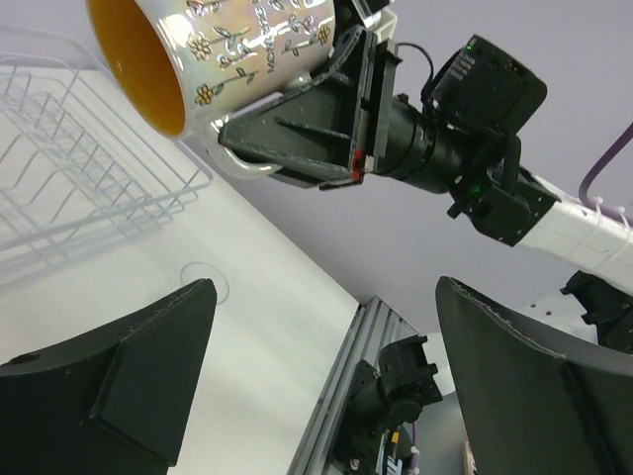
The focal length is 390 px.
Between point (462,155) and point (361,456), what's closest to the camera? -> point (462,155)
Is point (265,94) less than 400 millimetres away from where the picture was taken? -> yes
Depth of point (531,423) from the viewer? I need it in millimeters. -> 79 millimetres
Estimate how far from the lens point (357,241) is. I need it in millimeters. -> 809 millimetres
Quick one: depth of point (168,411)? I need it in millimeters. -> 107 millimetres
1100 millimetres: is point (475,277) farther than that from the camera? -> no
